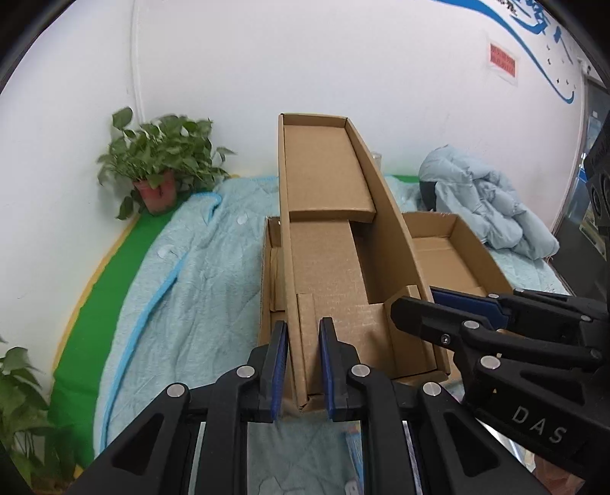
Prompt: What depth would a depth sensor at the camera report for the surface at 179,289, in centimeters?
Response: 43.3 cm

Prompt: Camera-wise, the surface at 306,321 or the surface at 403,189, which is closer?
Response: the surface at 306,321

Prompt: Which object lies further away from the lens, the surface at 145,141 or the surface at 276,146?
Response: the surface at 276,146

